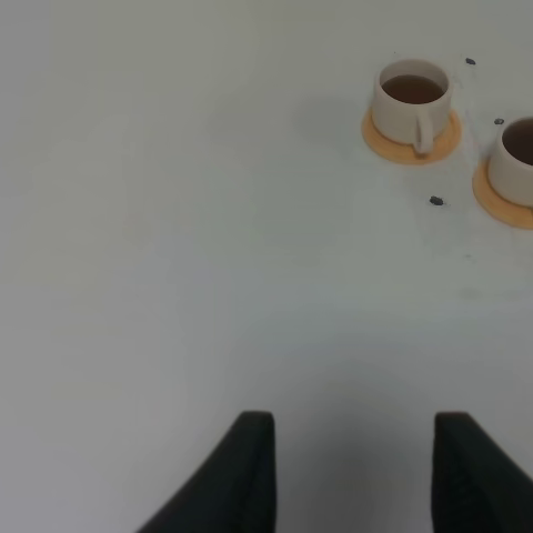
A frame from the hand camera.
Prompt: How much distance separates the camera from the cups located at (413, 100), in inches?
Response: 20.5 in

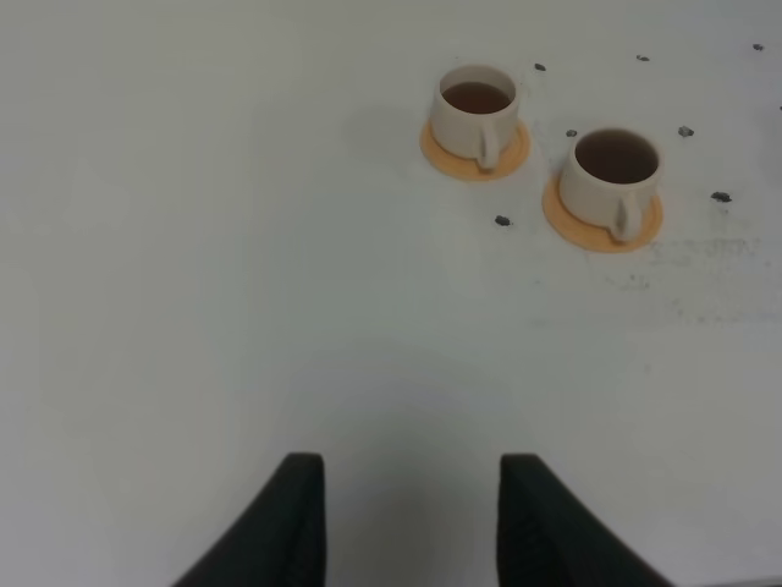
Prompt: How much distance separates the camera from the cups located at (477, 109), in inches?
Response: 20.5 in

